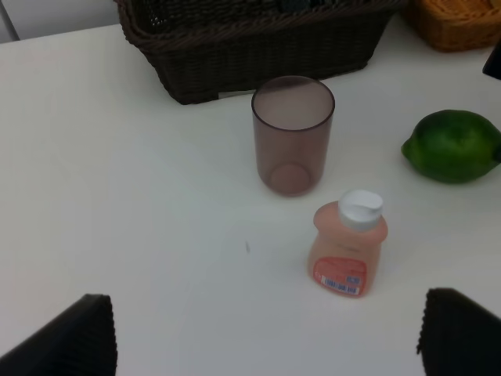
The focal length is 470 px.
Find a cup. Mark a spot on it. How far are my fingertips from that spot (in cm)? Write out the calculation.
Where the fingertips would meet: pixel (267, 306), depth ≈ 12.4 cm
Cup: pixel (293, 133), depth ≈ 37.2 cm
Ahead = object depth − fingertip depth = 37.2 − 12.4 = 24.8 cm
Right of the fingertips ≈ 2.7 cm
Down from the fingertips ≈ -7.5 cm
Total distance = √(ahead² + right² + down²) = √(24.8² + 2.7² + (-7.5)²) = 26.0 cm
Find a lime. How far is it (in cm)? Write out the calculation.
Pixel: (454, 146)
Opposite edges: (450, 110), (450, 183)
Size in the image = 183 − 110 = 73 px
Physical size ≈ 6.8 cm
Distance = focal length × physical size / size in the image = 470 × 6.8 / 73 = 43.8 cm
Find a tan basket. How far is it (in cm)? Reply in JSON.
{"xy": [462, 19], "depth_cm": 52.9}
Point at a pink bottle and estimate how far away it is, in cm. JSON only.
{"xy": [348, 242], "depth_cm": 32.6}
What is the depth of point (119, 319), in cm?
38.7
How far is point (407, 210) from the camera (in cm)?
44.8
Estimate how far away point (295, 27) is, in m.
0.47
